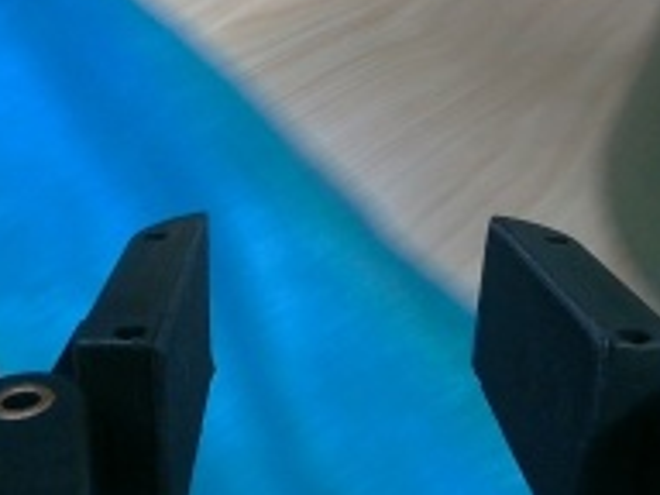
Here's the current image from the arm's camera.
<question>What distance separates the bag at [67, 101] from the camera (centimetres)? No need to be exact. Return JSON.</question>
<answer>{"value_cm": 23}</answer>
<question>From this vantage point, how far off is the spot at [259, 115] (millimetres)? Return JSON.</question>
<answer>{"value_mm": 235}</answer>
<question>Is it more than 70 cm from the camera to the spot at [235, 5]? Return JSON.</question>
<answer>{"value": false}</answer>
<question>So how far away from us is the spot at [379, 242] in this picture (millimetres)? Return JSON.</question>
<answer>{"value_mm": 212}</answer>
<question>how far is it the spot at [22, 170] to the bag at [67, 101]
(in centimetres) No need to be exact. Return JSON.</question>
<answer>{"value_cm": 3}</answer>
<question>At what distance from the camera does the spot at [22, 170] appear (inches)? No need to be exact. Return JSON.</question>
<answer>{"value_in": 8}</answer>
